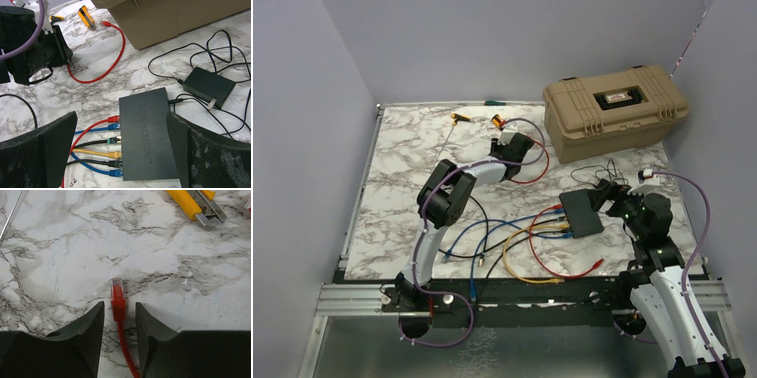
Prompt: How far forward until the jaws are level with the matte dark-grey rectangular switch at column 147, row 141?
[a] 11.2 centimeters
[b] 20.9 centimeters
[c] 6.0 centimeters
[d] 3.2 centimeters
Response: [d]

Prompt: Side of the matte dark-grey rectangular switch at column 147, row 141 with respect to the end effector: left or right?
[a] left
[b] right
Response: [b]

